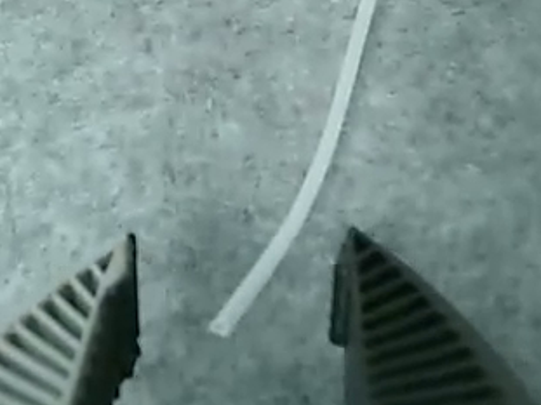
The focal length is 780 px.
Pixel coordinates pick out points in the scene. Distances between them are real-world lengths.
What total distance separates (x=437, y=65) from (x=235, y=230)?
54 millimetres

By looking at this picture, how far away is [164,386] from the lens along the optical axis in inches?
5.44

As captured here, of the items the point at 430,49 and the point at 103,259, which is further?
the point at 430,49

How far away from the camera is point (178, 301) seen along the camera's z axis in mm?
142

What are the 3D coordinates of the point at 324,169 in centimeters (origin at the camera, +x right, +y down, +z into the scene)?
(1.0, -0.6, 15.3)

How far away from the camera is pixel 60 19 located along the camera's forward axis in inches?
6.57

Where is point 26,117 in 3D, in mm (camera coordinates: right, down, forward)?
(-50, -17, 156)

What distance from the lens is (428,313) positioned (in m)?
0.115

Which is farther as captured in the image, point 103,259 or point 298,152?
point 298,152

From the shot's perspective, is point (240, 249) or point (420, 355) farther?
point (240, 249)

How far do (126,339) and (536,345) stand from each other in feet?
0.236

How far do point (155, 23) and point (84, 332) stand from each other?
85 mm

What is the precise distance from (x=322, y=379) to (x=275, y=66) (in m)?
0.062

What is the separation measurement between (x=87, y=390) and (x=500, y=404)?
4.9 cm

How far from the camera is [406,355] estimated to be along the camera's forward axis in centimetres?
10.6

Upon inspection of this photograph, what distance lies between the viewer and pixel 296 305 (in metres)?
0.141

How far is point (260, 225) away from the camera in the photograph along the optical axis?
14.5 centimetres

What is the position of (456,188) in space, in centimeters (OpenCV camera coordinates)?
(3.5, -0.3, 15.2)

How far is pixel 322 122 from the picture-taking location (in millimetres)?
156

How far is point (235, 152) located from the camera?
151 millimetres

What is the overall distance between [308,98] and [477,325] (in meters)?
0.053
